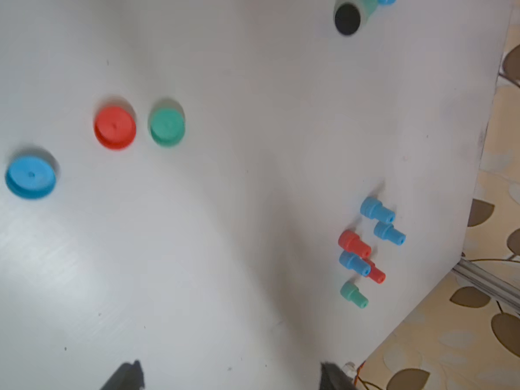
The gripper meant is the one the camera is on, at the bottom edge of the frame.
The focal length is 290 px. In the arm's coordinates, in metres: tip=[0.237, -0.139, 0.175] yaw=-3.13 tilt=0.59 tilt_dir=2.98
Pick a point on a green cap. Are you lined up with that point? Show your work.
Green cap: at (167, 126)
Spot straight below the gripper: (105, 180)
Gap right in the image ≈ 0.050 m
Gap up in the image ≈ 0.029 m
Image right, in the arm's axes = (cos(yaw), sin(yaw)) = (cos(-3.13), sin(-3.13)) = (-1.000, -0.012)
Image up, in the arm's axes = (-sin(yaw), cos(yaw)) = (0.012, -1.000)
Move = gap right * image right + gap up * image up = 0.050 * (-1.000, -0.012) + 0.029 * (0.012, -1.000) = (-0.050, -0.030) m
Goal = tip + move = (0.237, -0.139) + (-0.050, -0.030) = (0.187, -0.169) m
Distance to move = sqrt((-0.050)^2 + (-0.030)^2) = 0.058 m
Lined up (within 0.02 m)? 0.058 >= 0.02, so no
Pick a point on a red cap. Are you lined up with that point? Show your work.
Red cap: at (114, 128)
Spot straight below the gripper: (105, 180)
Gap right in the image ≈ 0.013 m
Gap up in the image ≈ 0.034 m
Image right, in the arm's axes = (cos(yaw), sin(yaw)) = (cos(-3.13), sin(-3.13)) = (-1.000, -0.012)
Image up, in the arm's axes = (-sin(yaw), cos(yaw)) = (0.012, -1.000)
Move = gap right * image right + gap up * image up = 0.013 * (-1.000, -0.012) + 0.034 * (0.012, -1.000) = (-0.013, -0.034) m
Goal = tip + move = (0.237, -0.139) + (-0.013, -0.034) = (0.224, -0.173) m
Distance to move = sqrt((-0.013)^2 + (-0.034)^2) = 0.036 m
Lined up (within 0.02 m)? 0.036 >= 0.02, so no
